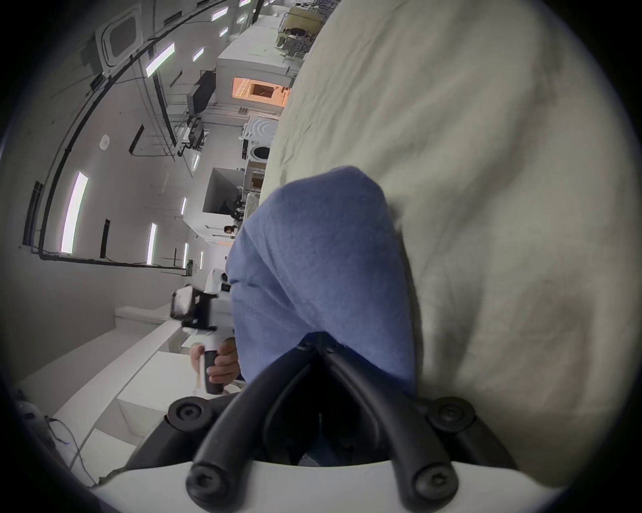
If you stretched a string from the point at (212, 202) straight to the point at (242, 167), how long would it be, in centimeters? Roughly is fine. 186 centimeters
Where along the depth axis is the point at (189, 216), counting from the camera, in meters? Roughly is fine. 6.10 meters
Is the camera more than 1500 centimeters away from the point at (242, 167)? No
